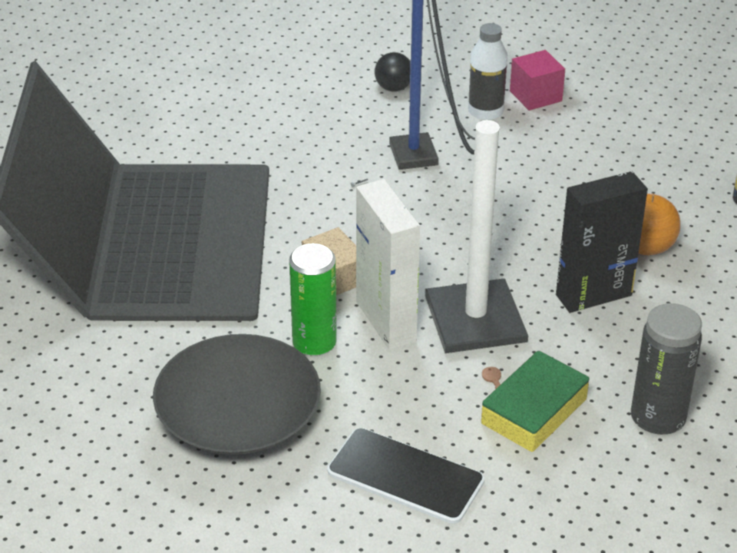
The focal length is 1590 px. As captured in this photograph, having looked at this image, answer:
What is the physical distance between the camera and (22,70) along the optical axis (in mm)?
2338

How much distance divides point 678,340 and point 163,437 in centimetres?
57.5

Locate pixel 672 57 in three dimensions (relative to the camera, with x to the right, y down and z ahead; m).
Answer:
(0.453, -0.325, 2.370)

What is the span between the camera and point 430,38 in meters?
2.408

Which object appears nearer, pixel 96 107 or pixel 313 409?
pixel 313 409

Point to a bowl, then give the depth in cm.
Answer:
(236, 393), 182.3 cm

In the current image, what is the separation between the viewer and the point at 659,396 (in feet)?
5.700

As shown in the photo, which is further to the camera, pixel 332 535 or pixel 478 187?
pixel 478 187

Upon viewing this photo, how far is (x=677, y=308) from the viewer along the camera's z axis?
171.8 centimetres

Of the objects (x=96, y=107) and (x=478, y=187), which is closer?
(x=478, y=187)

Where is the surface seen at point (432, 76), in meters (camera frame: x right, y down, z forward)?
(0.094, -0.293, 2.330)

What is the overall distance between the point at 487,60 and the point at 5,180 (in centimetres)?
69.8

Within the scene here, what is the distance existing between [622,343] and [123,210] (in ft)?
2.179

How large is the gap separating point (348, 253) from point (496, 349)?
22.0 cm

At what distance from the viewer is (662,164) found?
2167 mm

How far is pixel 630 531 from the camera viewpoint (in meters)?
1.675

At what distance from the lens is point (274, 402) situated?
1811mm

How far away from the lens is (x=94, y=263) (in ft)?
6.480
